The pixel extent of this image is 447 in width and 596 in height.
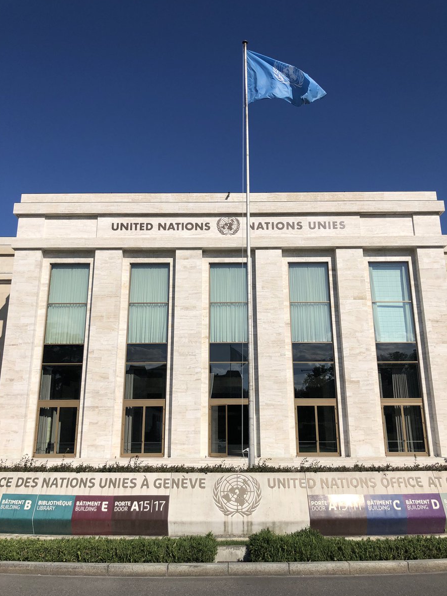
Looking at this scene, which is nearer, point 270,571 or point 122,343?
point 270,571

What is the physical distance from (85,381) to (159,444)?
4.76 meters

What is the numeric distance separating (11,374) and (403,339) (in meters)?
19.8

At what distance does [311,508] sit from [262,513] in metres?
1.54

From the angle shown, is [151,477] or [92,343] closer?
[151,477]

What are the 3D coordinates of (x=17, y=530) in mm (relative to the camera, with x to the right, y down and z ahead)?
(-6365, 7188, 13923)

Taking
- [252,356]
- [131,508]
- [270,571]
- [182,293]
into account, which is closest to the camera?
[270,571]

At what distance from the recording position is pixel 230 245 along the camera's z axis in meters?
23.8

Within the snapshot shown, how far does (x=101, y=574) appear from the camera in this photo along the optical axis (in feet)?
33.7

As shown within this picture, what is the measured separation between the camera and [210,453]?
71.1 feet

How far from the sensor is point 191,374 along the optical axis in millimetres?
22068

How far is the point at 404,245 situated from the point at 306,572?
18.1 meters

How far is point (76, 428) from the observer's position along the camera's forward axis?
2196 centimetres

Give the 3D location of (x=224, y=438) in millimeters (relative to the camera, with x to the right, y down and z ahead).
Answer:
(24, 6814, 21856)

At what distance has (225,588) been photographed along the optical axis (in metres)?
9.48

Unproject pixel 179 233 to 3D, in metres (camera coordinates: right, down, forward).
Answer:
(-2.39, -3.48, 24.31)

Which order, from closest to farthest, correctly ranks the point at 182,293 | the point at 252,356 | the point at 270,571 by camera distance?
the point at 270,571 < the point at 252,356 < the point at 182,293

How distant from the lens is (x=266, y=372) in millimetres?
22070

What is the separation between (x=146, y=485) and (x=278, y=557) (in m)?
5.57

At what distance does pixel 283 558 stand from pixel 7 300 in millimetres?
22935

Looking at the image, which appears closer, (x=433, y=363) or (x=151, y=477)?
(x=151, y=477)

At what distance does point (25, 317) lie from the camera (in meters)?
22.9

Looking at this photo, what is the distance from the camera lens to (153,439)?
21.9 m
